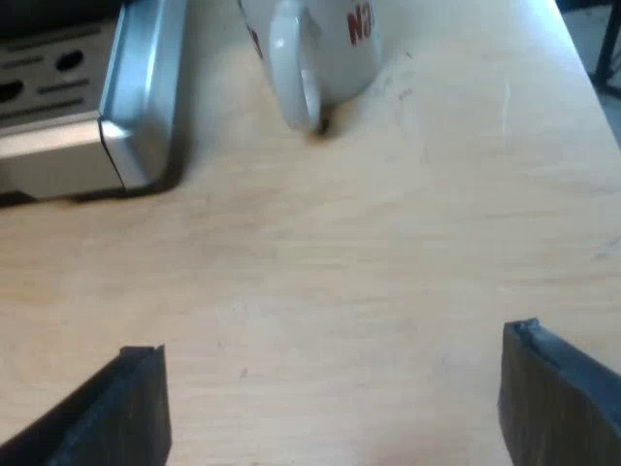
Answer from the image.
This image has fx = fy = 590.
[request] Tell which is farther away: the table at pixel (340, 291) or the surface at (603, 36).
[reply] The surface at (603, 36).
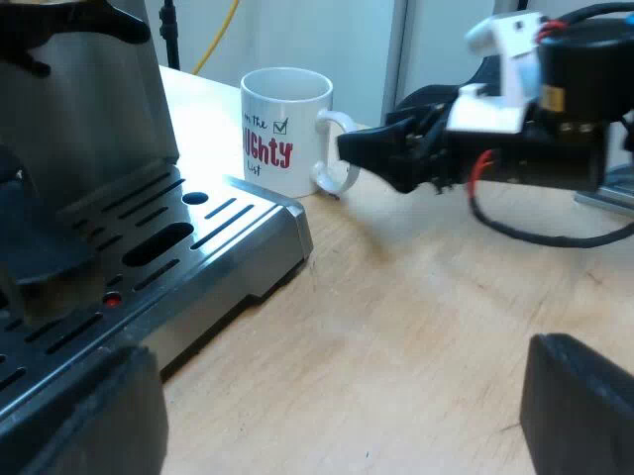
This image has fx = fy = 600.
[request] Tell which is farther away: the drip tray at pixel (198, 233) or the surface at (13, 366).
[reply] The drip tray at pixel (198, 233).
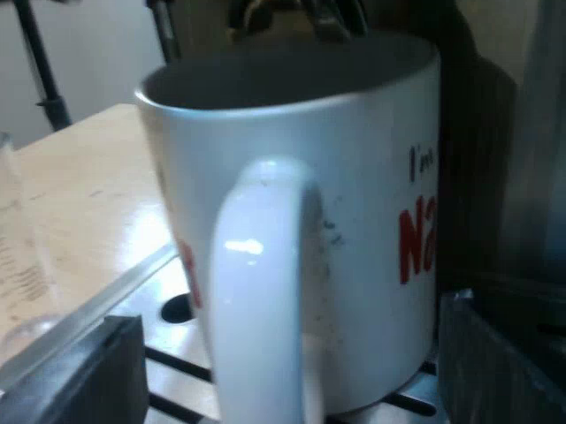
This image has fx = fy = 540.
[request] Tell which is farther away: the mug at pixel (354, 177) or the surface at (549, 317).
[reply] The surface at (549, 317).
